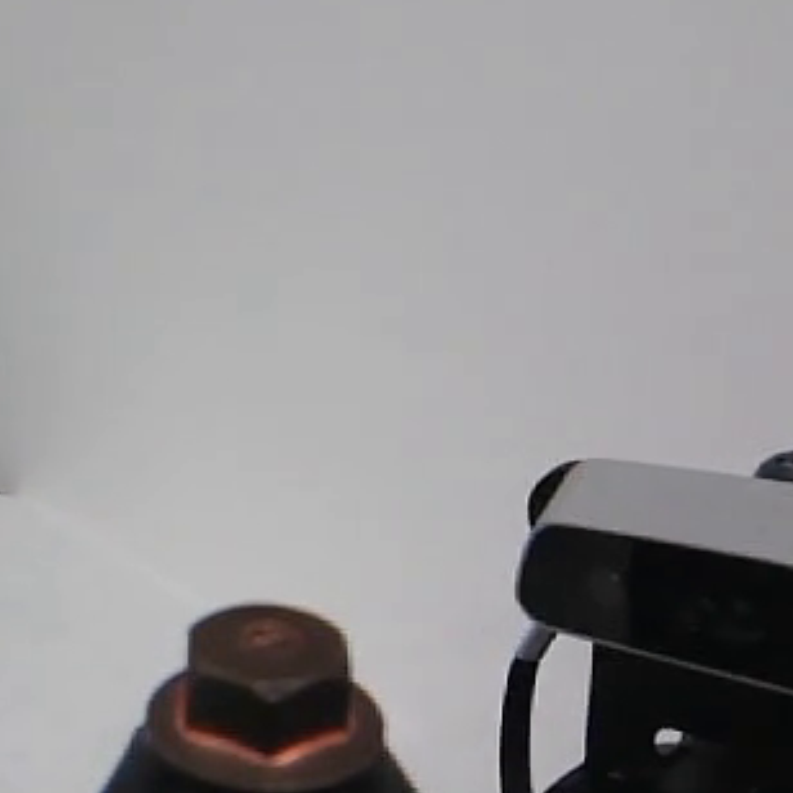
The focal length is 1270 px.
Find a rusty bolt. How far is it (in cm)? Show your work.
Location: (269, 668)
Edge pixels: (189, 679), (348, 679)
Span in pixels = 348 - 189 = 159 px
True span ≈ 1.4 cm
Depth = focal length * true span / span in pixels = 1270 * 1.4 / 159 = 11.2 cm
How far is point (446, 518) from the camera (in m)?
0.76
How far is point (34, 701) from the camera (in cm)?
65.8
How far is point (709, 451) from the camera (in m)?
0.68
